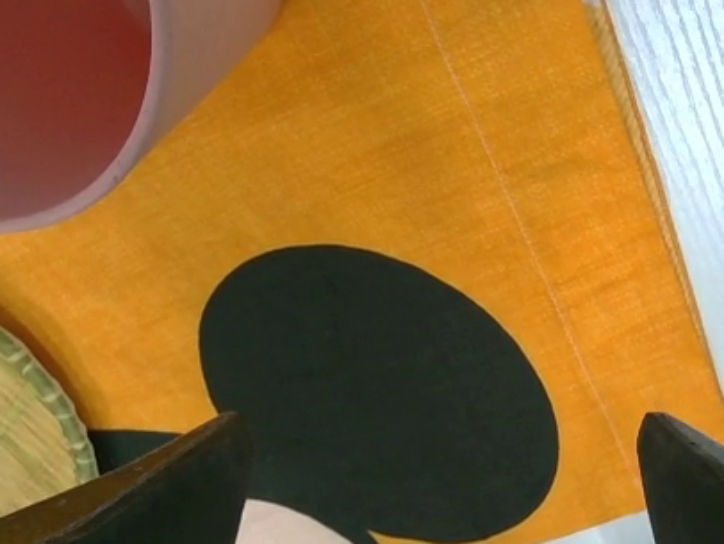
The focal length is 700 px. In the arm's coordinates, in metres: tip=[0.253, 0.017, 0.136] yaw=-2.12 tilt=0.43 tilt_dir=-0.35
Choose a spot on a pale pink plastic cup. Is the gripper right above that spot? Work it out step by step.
Pale pink plastic cup: at (65, 25)
Spot straight below the gripper: (476, 237)
Gap right in the picture ≈ -0.114 m
Gap up in the picture ≈ 0.073 m
Picture right, in the arm's axes = (cos(yaw), sin(yaw)) = (cos(-2.12), sin(-2.12)) = (-0.522, -0.853)
Picture up, in the arm's axes = (-sin(yaw), cos(yaw)) = (0.853, -0.522)
Move = gap right · picture right + gap up · picture up = -0.114 · (-0.522, -0.853) + 0.073 · (0.853, -0.522) = (0.122, 0.059) m
Goal = tip + move = (0.253, 0.017) + (0.122, 0.059) = (0.375, 0.076) m
Distance to move = √(0.122² + 0.059²) = 0.136 m
Lined up (within 0.02 m)? 0.136 ≥ 0.02, so no
